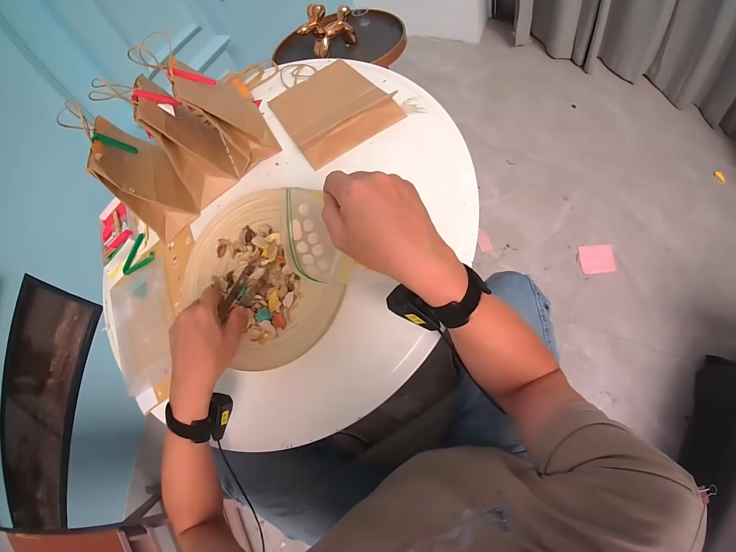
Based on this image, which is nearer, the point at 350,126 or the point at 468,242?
the point at 468,242

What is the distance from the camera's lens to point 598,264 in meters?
0.969

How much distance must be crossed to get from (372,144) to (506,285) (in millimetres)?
342

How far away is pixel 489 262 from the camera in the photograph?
107.9 centimetres

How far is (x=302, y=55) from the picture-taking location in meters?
1.047

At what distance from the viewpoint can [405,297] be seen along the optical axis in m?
0.345

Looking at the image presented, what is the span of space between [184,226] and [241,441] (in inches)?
17.22

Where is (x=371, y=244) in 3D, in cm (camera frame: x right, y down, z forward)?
(0.3, -2.9, 29.4)

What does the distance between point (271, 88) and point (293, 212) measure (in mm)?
501

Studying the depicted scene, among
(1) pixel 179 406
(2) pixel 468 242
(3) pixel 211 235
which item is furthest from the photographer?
(3) pixel 211 235

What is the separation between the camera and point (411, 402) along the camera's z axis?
1.026m

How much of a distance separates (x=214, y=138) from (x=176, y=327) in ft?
1.407

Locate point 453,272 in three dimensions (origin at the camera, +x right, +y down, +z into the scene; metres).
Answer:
(0.081, -0.003, 0.307)

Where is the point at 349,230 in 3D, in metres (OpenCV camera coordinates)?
(-0.017, -0.042, 0.296)

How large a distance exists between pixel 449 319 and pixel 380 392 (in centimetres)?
17.8

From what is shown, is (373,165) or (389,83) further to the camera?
(389,83)

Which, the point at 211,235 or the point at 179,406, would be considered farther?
the point at 211,235

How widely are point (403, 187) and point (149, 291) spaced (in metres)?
0.579

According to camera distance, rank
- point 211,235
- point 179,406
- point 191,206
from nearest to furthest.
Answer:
point 179,406 → point 211,235 → point 191,206

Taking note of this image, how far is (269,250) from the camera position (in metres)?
0.506

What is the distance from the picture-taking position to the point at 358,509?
0.401m

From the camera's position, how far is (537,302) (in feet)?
1.466

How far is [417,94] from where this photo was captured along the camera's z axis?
1.928 ft
